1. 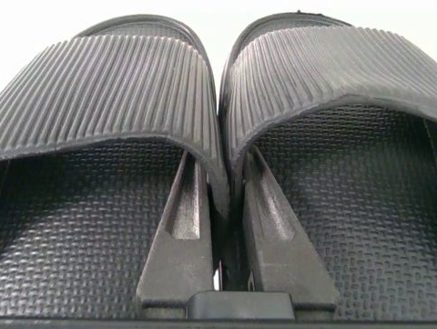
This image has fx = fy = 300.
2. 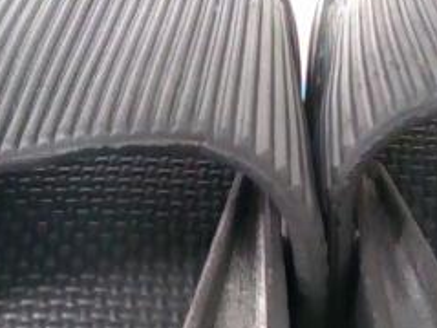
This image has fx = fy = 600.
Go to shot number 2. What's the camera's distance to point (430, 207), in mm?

116

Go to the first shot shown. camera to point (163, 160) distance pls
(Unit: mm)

116

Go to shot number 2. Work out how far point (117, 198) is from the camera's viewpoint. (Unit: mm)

119

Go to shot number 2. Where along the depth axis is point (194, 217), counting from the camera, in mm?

113

